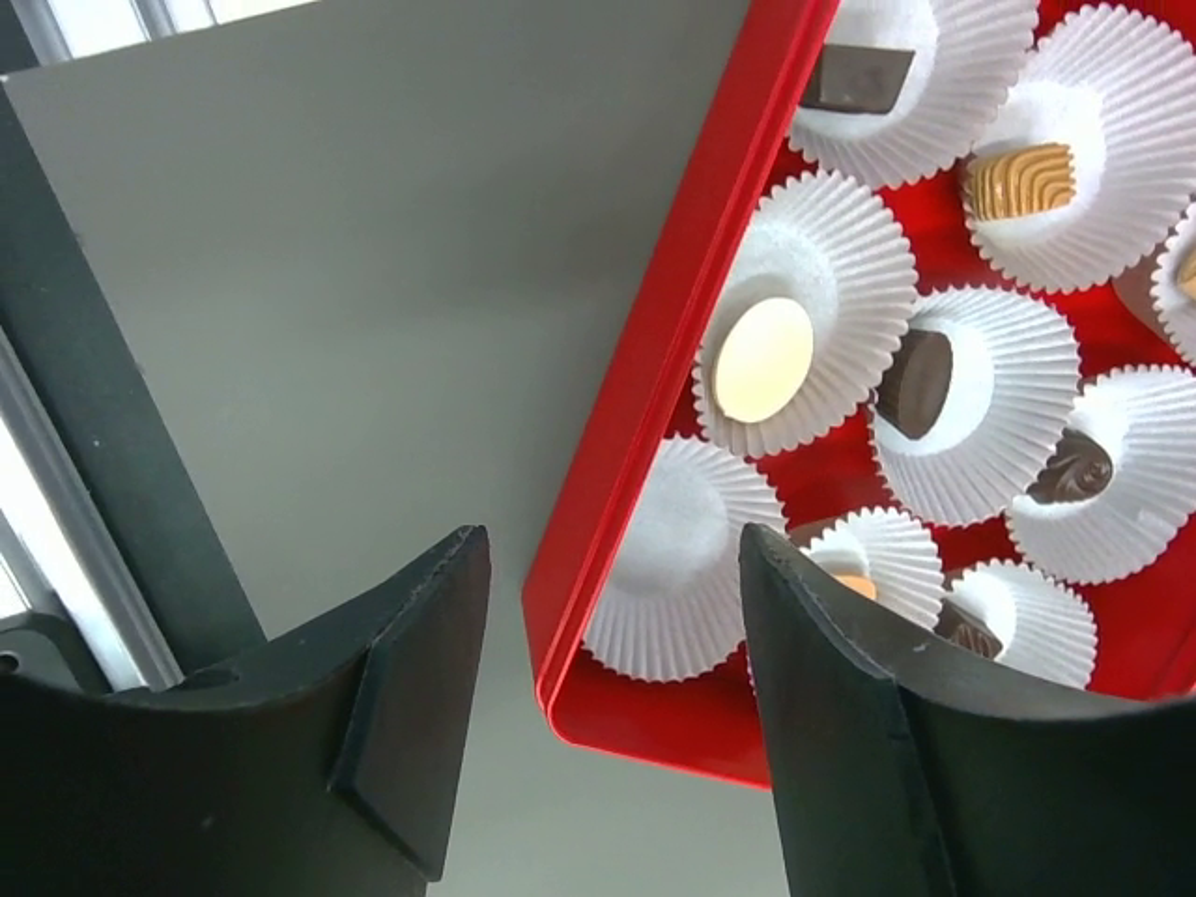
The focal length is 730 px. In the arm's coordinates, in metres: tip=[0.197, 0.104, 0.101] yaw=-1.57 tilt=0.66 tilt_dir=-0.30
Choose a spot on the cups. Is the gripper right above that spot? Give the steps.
Cups: pixel (673, 598)
Where the gripper would land: (551, 443)
Error right in the image ≈ 0.037 m
Error up in the image ≈ -0.053 m
Image right, in the arm's axes = (cos(yaw), sin(yaw)) = (cos(-1.57), sin(-1.57)) = (0.001, -1.000)
Image up, in the arm's axes = (-sin(yaw), cos(yaw)) = (1.000, 0.001)
Move = error right * image right + error up * image up = 0.037 * (0.001, -1.000) + (-0.053) * (1.000, 0.001) = (-0.053, -0.037) m
New position = tip + move = (0.197, 0.104) + (-0.053, -0.037) = (0.144, 0.067) m
Length of the move = sqrt((-0.053)^2 + (-0.037)^2) = 0.065 m
Lined up (within 0.02 m)? 0.065 >= 0.02, so no
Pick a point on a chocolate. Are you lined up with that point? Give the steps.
Chocolate: pixel (916, 384)
Where the gripper would land: (551, 443)
Error right in the image ≈ 0.110 m
Error up in the image ≈ 0.019 m
Image right, in the arm's axes = (cos(yaw), sin(yaw)) = (cos(-1.57), sin(-1.57)) = (0.001, -1.000)
Image up, in the arm's axes = (-sin(yaw), cos(yaw)) = (1.000, 0.001)
Move = error right * image right + error up * image up = 0.110 * (0.001, -1.000) + 0.019 * (1.000, 0.001) = (0.019, -0.110) m
New position = tip + move = (0.197, 0.104) + (0.019, -0.110) = (0.216, -0.006) m
Length of the move = sqrt(0.019^2 + (-0.110)^2) = 0.112 m
Lined up (within 0.02 m)? 0.112 >= 0.02, so no
